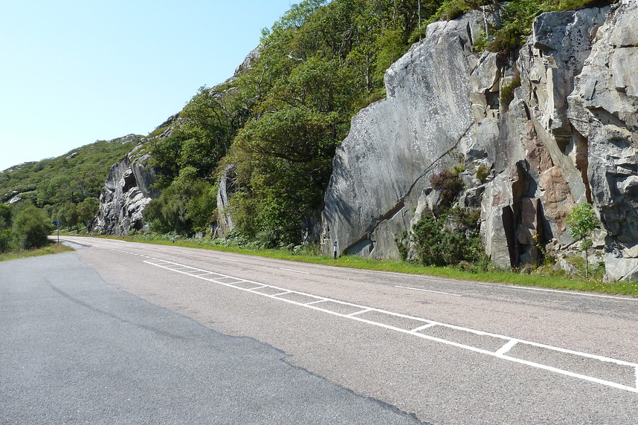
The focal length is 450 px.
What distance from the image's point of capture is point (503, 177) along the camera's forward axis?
17.3 m

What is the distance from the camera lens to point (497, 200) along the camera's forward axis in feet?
56.3

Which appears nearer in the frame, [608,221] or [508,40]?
[608,221]

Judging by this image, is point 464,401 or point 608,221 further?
point 608,221

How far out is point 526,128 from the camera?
1680 cm

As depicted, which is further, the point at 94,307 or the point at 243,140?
the point at 243,140

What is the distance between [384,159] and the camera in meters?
23.6

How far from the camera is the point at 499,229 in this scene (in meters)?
16.7

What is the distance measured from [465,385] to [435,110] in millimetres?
18081

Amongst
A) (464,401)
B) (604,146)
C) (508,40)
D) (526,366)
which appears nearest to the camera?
(464,401)

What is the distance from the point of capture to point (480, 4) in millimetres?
20383

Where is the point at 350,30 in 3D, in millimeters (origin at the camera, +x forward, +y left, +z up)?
(43014, -3146, 18093)

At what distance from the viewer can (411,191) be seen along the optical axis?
22.1 m

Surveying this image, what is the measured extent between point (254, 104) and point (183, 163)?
822 inches

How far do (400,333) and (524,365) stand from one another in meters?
2.28

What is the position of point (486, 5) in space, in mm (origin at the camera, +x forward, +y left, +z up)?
(20306, -8079, 9997)

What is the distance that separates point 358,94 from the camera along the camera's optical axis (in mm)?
32910

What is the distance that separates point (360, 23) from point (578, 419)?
4135 centimetres

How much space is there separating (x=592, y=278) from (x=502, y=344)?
907 centimetres

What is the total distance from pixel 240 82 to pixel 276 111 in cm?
2334

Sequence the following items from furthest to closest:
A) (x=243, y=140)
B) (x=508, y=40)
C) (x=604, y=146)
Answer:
(x=243, y=140), (x=508, y=40), (x=604, y=146)

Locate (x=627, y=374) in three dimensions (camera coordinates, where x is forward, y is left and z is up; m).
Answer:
(5.07, -3.59, -1.88)

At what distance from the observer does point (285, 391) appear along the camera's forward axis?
5.23 m
